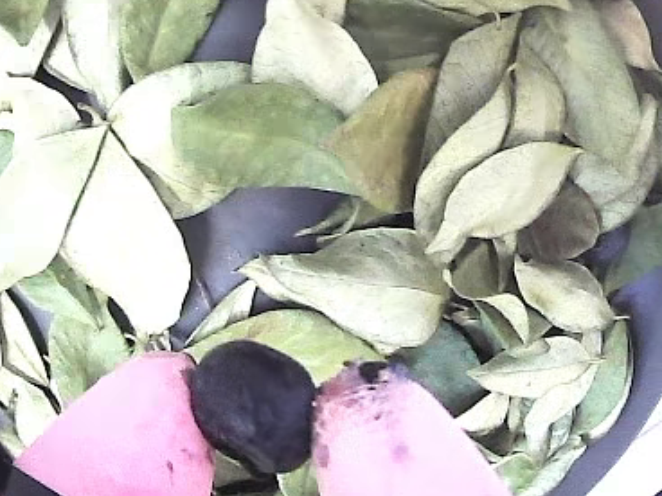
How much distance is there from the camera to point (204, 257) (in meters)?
0.140

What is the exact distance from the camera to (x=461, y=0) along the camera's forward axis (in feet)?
0.457

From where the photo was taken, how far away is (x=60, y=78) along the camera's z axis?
0.450 ft

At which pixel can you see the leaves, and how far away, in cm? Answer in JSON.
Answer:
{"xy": [268, 135], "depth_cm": 13.3}

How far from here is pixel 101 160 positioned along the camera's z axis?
0.135 m

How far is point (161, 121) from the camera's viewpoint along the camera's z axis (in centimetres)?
13.3

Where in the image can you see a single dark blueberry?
(252, 405)

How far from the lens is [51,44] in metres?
0.137

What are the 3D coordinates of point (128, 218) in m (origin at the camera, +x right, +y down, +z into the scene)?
(-0.045, -0.007, 0.136)

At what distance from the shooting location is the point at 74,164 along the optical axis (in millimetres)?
135

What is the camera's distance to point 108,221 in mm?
136

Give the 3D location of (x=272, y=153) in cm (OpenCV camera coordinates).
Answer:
(-1.3, -2.0, 13.3)
